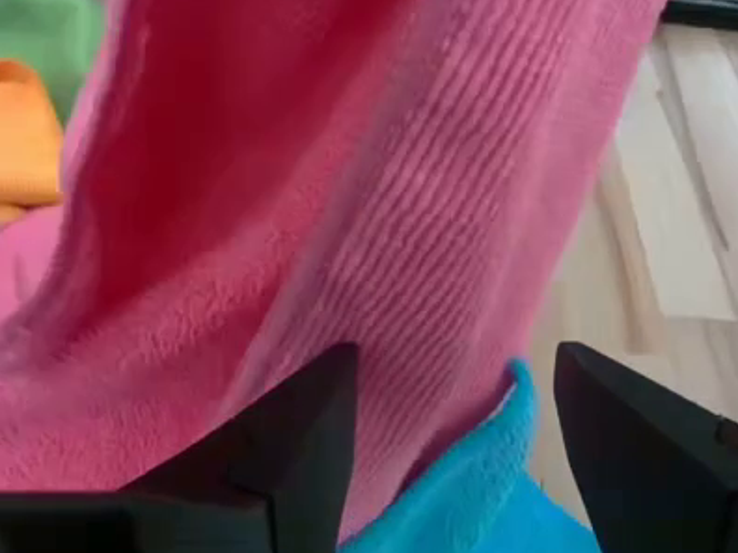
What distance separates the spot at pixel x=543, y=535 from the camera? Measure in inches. Around 8.3 in.
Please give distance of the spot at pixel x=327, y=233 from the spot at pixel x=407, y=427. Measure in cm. Close to 4.0 cm.
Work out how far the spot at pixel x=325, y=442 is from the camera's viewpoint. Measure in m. Roughly 0.079 m from the viewpoint.
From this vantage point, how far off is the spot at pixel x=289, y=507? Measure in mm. It's roughly 66 mm from the lens.
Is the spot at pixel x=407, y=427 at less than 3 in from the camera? nope
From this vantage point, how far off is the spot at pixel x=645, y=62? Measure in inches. About 17.8 in from the camera.
